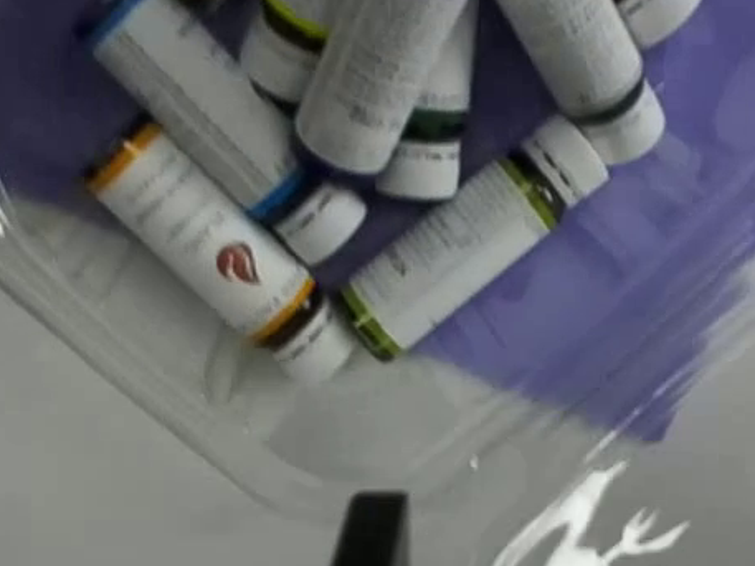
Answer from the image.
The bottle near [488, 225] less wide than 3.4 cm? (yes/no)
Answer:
yes
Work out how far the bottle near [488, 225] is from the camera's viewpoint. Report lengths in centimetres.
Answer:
31.2
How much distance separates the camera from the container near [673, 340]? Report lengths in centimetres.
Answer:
35.9
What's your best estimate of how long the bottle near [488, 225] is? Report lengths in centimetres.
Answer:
7.8
